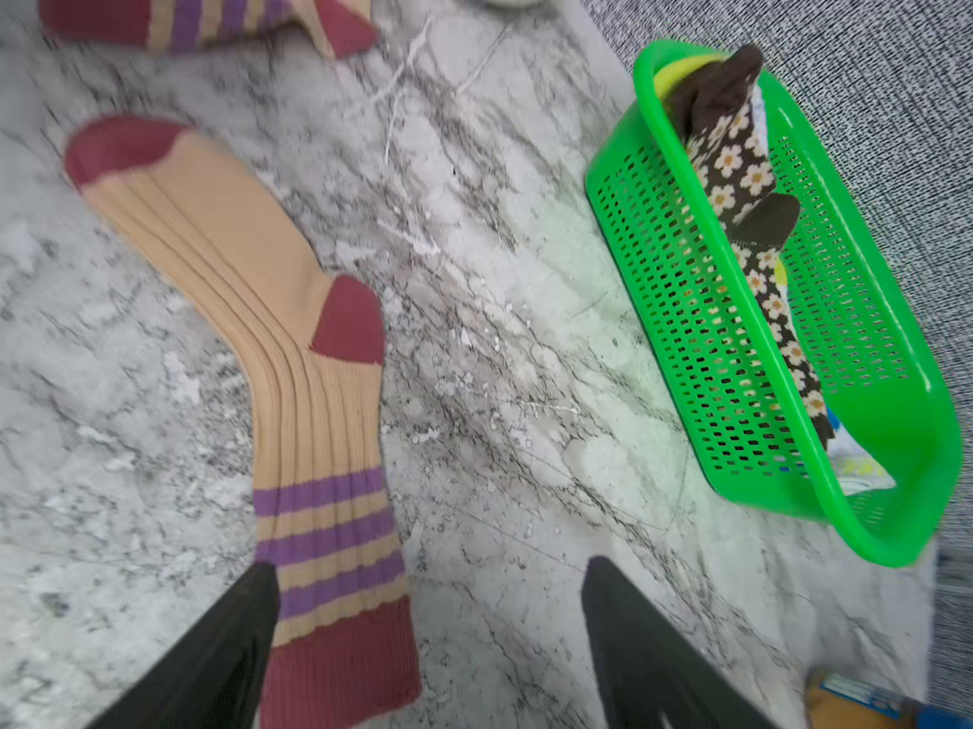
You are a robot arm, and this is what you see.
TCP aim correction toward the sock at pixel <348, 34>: Left: 0.061 m, up: 0.146 m.
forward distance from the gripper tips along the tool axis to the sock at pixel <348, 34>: 0.282 m.
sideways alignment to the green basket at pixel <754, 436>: Right: 0.230 m.
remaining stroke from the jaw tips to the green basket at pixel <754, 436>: 0.177 m.
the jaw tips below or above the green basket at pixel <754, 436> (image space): Below.
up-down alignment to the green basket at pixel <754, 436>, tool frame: Down: 0.093 m.
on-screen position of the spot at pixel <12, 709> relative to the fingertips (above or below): Below.
